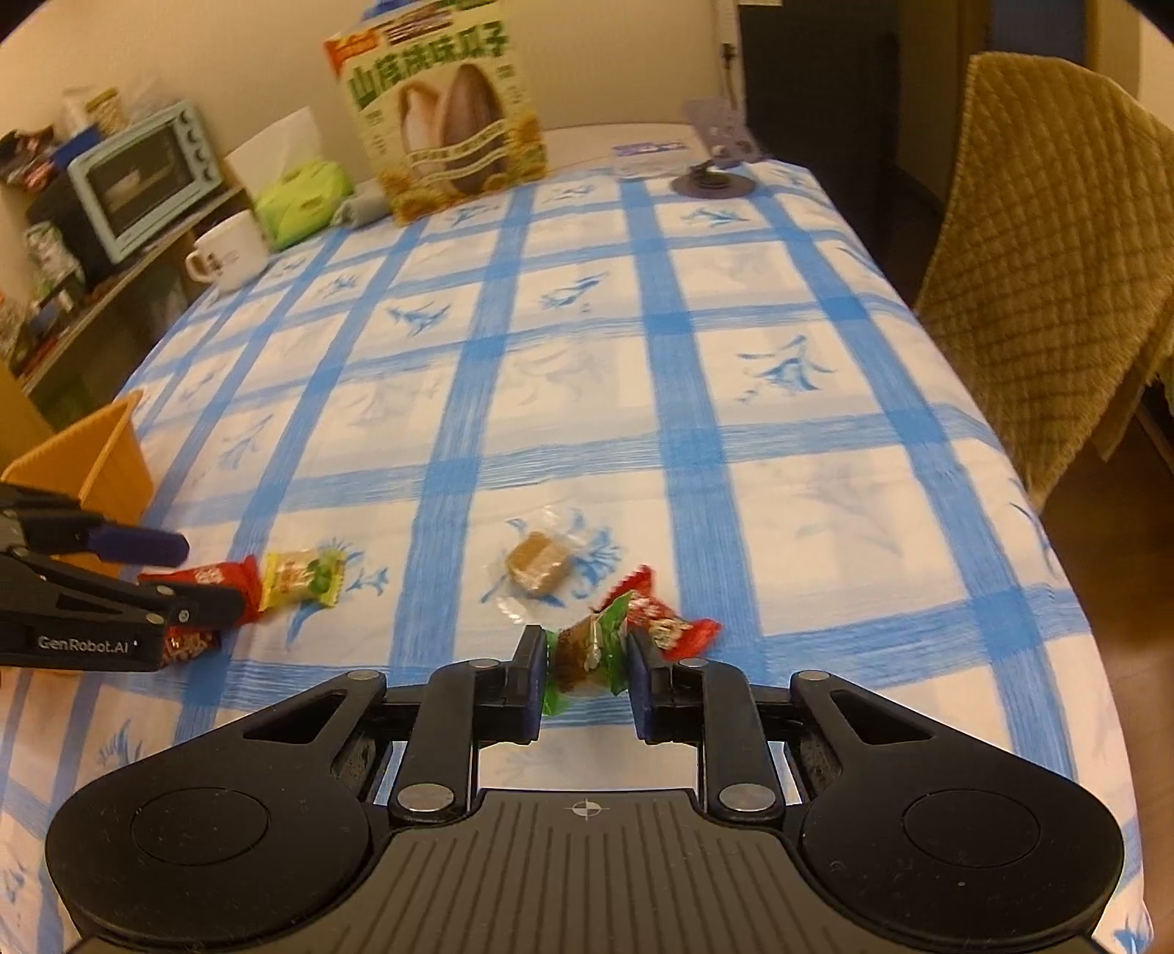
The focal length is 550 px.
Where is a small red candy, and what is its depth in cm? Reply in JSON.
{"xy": [679, 637], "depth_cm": 18.1}
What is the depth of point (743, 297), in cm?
32.5
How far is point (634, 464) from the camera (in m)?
0.250
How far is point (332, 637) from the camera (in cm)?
21.6
